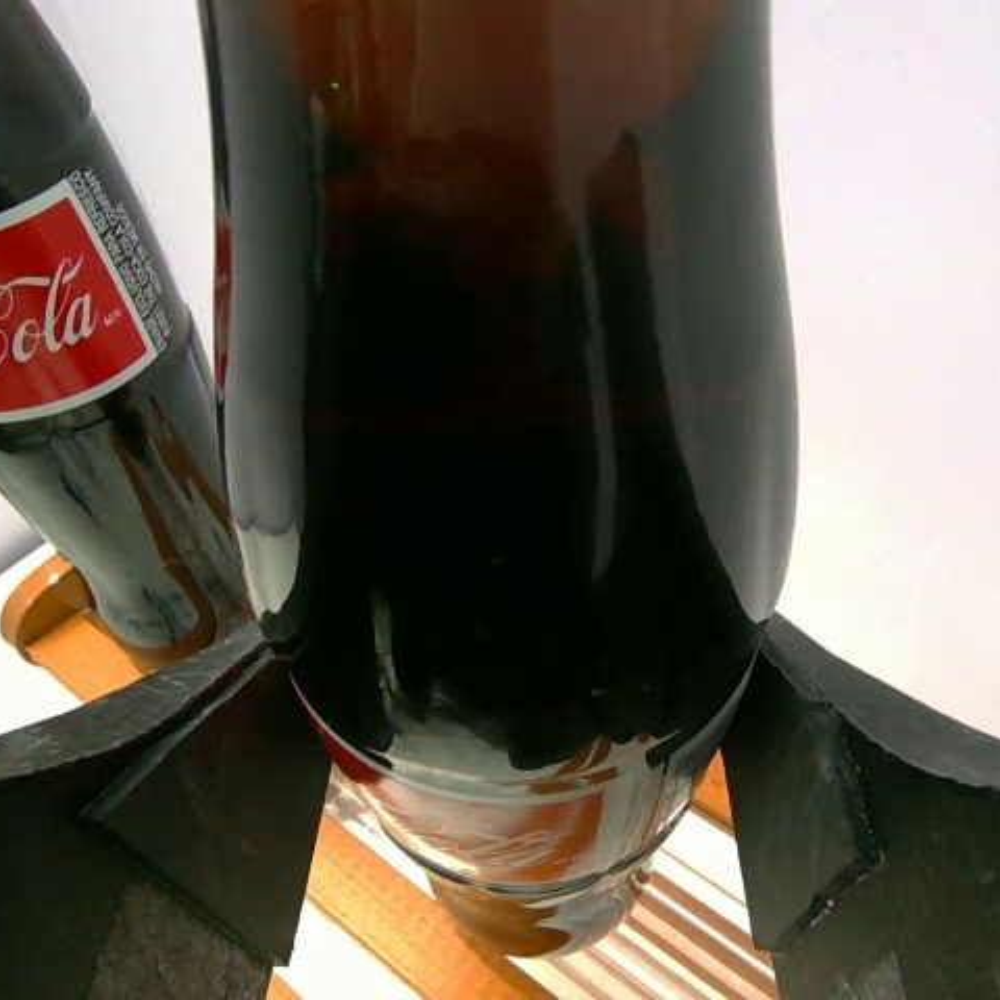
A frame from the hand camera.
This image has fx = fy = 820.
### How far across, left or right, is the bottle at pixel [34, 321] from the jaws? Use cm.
Left 10.1 cm

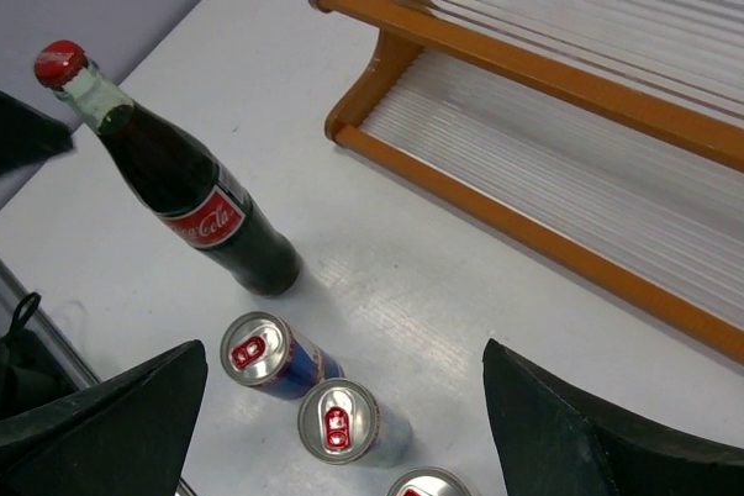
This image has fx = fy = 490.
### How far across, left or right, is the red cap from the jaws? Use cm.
Left 15.0 cm

